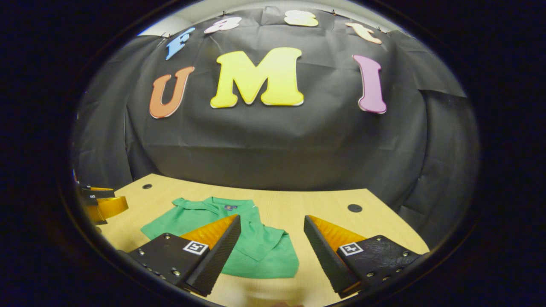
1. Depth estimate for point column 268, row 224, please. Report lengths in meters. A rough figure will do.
0.30 meters from the camera.
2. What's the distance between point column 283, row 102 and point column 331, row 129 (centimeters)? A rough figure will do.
Just about 20 centimeters.
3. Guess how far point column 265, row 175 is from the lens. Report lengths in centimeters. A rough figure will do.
Point column 265, row 175 sits about 51 centimeters away.
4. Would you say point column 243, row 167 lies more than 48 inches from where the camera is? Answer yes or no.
no
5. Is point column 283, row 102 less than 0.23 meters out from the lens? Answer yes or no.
no
